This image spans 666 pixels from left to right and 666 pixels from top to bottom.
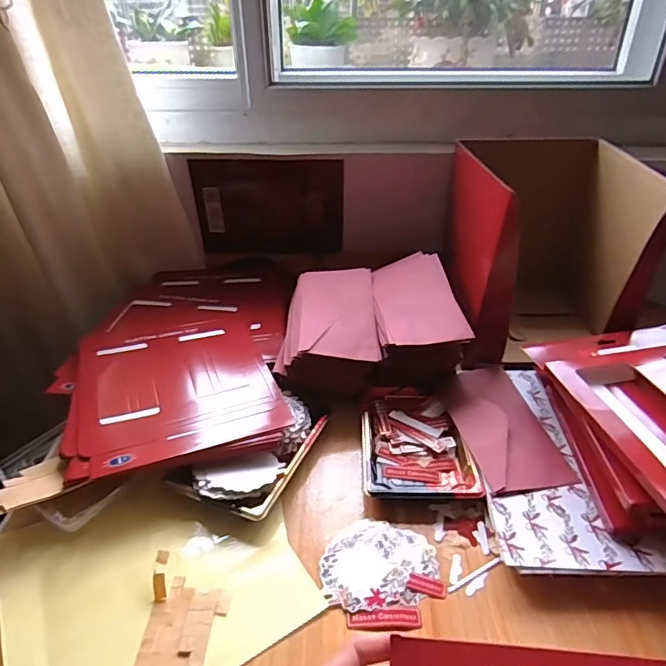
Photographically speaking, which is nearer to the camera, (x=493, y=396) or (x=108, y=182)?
(x=493, y=396)

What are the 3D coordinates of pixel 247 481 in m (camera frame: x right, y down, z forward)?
(-0.081, 0.140, 0.470)

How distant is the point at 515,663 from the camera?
28.2cm

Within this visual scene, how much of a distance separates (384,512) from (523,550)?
12.6 cm

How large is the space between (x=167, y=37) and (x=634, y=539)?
4.139 ft

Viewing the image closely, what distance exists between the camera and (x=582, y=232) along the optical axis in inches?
30.01

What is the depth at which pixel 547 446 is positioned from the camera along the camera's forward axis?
20.26 inches

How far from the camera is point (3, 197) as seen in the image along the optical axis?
68.9 centimetres

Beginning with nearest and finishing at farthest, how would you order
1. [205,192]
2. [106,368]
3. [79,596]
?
1. [79,596]
2. [106,368]
3. [205,192]

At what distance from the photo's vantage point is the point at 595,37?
3.809ft

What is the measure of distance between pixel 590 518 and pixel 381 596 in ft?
0.651

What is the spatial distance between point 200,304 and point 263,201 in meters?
0.192

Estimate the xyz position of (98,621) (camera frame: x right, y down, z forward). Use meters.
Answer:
(-0.183, 0.225, 0.389)

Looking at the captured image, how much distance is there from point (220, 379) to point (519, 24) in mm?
919

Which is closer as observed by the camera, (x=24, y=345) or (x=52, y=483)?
(x=52, y=483)

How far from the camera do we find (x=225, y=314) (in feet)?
2.343

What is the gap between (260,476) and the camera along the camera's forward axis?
0.478m

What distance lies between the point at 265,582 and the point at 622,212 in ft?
2.011

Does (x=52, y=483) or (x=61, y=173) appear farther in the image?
(x=61, y=173)

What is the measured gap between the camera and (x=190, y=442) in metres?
0.501

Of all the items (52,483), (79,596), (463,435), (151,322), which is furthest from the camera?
(151,322)

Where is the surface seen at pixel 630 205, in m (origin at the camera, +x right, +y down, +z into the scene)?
(0.372, -0.159, 0.623)

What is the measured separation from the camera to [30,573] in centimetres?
42.5
